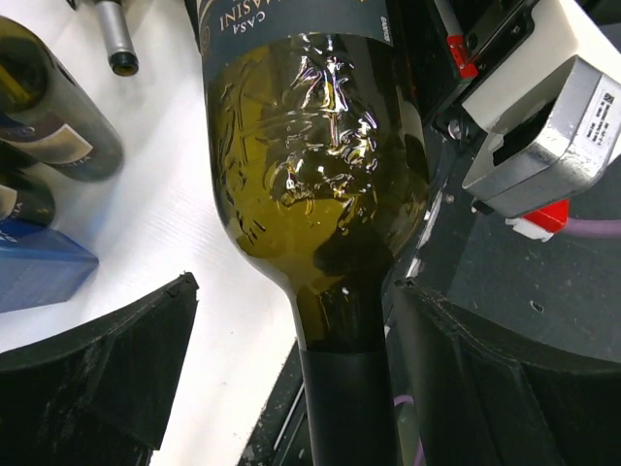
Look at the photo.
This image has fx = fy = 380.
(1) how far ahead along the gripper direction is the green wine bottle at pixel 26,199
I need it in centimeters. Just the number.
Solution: 17.2
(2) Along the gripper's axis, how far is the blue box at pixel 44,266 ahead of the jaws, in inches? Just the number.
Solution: 3.8
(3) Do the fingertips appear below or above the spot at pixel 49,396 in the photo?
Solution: above
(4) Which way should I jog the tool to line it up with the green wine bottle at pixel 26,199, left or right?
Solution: left
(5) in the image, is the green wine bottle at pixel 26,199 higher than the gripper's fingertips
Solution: yes
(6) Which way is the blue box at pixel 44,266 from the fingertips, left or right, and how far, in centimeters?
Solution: left 21.3
